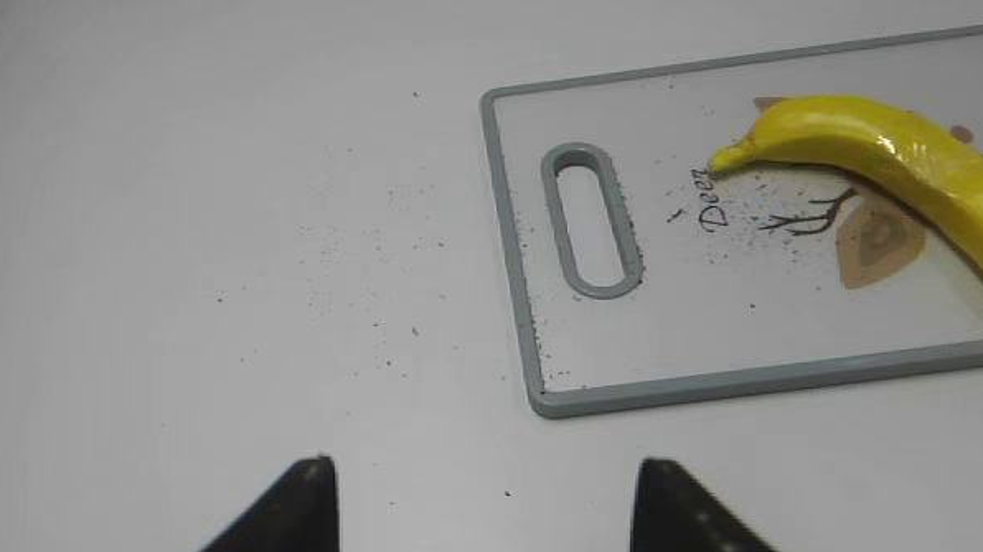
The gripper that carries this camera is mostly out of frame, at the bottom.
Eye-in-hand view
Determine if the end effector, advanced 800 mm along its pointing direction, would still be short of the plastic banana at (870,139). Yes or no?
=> no
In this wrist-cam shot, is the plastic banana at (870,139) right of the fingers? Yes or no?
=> yes
